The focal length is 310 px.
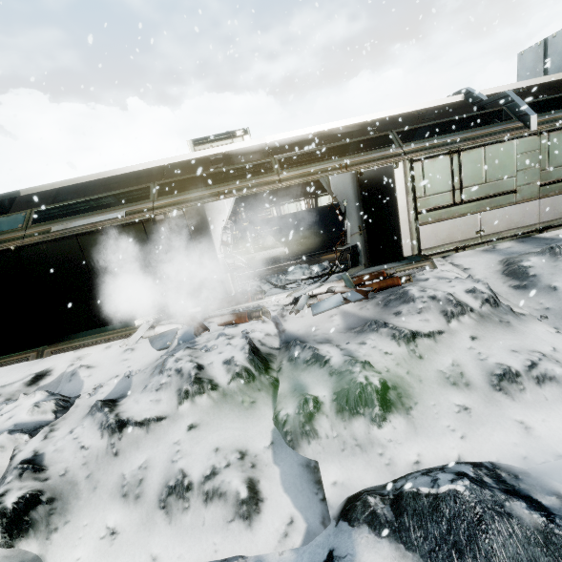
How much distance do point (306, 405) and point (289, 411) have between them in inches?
12.8

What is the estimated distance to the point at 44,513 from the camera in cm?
393

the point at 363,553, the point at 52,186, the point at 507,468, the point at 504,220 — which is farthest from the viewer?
the point at 52,186

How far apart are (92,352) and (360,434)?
685cm

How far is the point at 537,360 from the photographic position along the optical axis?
4631 millimetres

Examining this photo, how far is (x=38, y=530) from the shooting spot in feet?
12.6

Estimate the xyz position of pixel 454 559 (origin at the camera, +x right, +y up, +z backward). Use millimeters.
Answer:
(1605, -2573, -2817)

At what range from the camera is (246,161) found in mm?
9941

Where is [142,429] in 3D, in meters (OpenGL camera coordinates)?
(-2.09, -2.25, -4.67)

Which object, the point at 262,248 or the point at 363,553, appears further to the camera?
the point at 262,248

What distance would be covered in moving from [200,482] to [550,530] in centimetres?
373

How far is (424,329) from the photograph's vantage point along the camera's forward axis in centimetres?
538

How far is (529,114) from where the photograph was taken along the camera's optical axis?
8.40 m

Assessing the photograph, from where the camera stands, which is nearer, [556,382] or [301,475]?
[301,475]

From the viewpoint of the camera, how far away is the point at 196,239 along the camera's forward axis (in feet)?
26.8

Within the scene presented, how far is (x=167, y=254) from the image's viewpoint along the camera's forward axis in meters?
8.67

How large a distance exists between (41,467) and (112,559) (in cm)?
164

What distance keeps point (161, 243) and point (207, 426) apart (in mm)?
5499

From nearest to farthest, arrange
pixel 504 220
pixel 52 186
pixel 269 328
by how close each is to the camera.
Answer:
pixel 269 328
pixel 504 220
pixel 52 186

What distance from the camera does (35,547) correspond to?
376 centimetres

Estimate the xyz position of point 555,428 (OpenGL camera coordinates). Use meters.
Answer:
(3.64, -1.96, -4.00)

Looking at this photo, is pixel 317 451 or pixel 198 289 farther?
pixel 198 289

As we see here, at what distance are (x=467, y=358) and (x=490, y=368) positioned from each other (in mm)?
352
